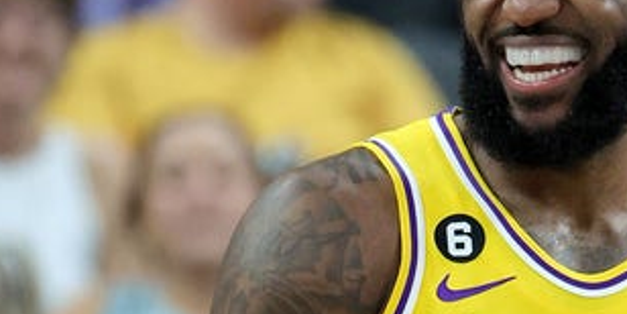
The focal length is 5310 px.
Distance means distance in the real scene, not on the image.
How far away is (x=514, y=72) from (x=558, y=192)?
366mm

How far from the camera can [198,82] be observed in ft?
56.1

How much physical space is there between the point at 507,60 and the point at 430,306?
0.44m

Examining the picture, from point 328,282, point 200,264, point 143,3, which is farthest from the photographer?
point 143,3

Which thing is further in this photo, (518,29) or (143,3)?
(143,3)

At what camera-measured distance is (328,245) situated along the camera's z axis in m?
8.48

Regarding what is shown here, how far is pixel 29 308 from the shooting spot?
1474cm

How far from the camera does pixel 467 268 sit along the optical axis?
28.1 feet

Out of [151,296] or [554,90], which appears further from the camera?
[151,296]

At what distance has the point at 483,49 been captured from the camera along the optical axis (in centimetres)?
871

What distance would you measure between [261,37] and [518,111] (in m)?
8.70

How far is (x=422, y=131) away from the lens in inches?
354

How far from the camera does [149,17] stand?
1742 cm

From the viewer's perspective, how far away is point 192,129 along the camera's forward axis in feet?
52.3

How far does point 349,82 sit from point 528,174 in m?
8.38

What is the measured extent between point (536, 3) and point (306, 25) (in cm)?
908

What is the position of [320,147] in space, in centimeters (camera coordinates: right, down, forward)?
(2, -3, 1682)

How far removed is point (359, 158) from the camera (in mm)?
8774

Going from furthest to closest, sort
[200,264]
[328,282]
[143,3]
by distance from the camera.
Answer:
[143,3]
[200,264]
[328,282]

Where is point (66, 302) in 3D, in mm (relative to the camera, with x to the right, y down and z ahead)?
(-753, 443, 16197)

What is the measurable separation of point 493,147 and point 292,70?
8390 millimetres

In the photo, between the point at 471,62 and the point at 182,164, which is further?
the point at 182,164

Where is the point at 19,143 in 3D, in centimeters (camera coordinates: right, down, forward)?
(-93, -4, 1676)
